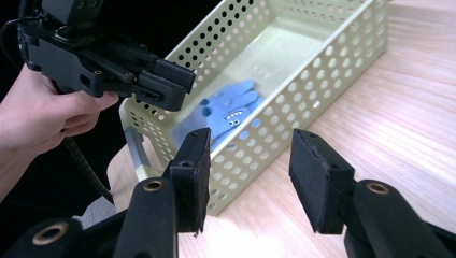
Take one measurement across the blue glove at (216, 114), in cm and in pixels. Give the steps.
Real size ~ 13.4 cm
Edge pixels: (174, 141), (254, 91)
Size in the image = sqrt((254 - 174)**2 + (141 - 91)**2) = 94 px
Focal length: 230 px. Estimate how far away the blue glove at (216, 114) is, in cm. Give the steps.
Distance from the camera = focal length * real size / size in the image = 230 * 13.4 / 94 = 32.8 cm
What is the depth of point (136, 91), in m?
0.197
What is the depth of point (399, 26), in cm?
26.0
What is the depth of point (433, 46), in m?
0.228
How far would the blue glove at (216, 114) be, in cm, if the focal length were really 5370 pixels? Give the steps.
Distance from the camera = focal length * real size / size in the image = 5370 * 13.4 / 94 = 765.5 cm
